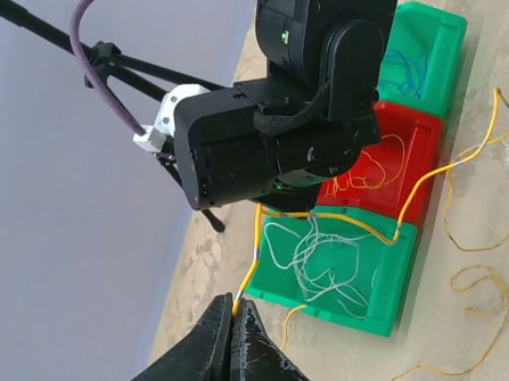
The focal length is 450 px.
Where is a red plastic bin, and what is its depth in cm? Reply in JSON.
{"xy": [419, 129], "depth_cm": 47.4}
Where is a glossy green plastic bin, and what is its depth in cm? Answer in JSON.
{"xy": [432, 42], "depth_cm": 52.1}
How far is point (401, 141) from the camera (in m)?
0.52
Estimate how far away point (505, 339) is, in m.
0.39
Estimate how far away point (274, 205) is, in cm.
38.5
